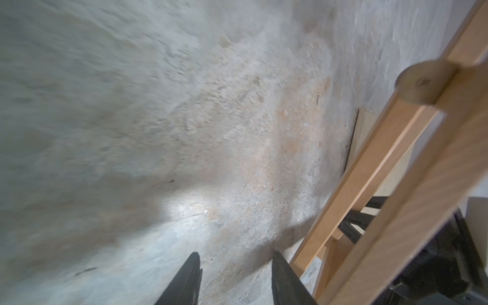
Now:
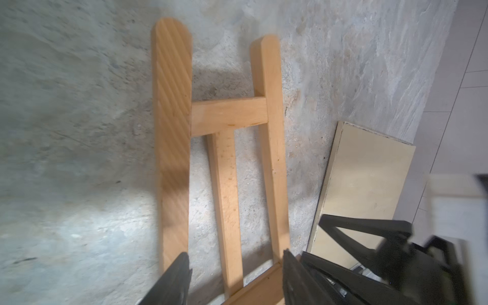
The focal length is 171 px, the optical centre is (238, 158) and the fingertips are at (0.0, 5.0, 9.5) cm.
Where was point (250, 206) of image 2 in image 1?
[285, 198]
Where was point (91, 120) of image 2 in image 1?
[148, 115]
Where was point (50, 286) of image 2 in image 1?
[109, 296]
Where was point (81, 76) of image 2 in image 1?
[138, 66]
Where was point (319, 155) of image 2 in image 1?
[342, 144]
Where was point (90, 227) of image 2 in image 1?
[146, 231]
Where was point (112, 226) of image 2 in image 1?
[166, 228]
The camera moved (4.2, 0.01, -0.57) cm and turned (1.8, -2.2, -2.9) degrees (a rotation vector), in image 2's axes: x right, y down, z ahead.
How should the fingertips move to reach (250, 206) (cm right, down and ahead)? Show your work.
Same point in image 1: (285, 198)
Lens distortion: small
Without the rotation = (285, 198) rotated by (-1.8, 2.2, 2.9) degrees = (290, 207)
Shift in x = 290 - 250 = 40 px
Pixels from centre = 290 - 238 = 52 px
Depth = (focal length · move right - pixels from centre · move ahead) / shift = (171 · 4.2 - 52 · (-0.57)) / 40 = (718.2 - (-29.64)) / 40 = 747.84 / 40 = 18.7 cm
Right of the camera ≈ 1.4 cm
Down from the camera ≈ 4.9 cm
Offset = (right, down, depth) - fingertips = (1.4, 4.9, 18.7) - (0.0, 5.0, 9.5) = (1.4, -0.1, 9.2) cm
Would closing now pinch that exact spot? no
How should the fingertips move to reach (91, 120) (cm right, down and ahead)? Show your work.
Same point in image 1: (148, 115)
Lens distortion: small
Without the rotation = (148, 115) rotated by (-1.8, 2.2, 2.9) degrees = (159, 117)
Shift in x = 159 - 91 = 68 px
Pixels from centre = 159 - 238 = -79 px
Depth = (focal length · move right - pixels from centre · move ahead) / shift = (171 · 4.2 - (-79) · (-0.57)) / 68 = (718.2 - 45.03) / 68 = 673.17 / 68 = 9.9 cm
Right of the camera = (x - centre x) · depth / focal length = (91 - 238) · 9.9 / 171 = -8.5 cm
Down from the camera = (y - centre y) · depth / focal length = (120 - 158) · 9.9 / 171 = -2.2 cm
Offset = (right, down, depth) - fingertips = (-8.5, -2.2, 9.9) - (0.0, 5.0, 9.5) = (-8.5, -7.2, 0.4) cm
Would closing now pinch that exact spot? no
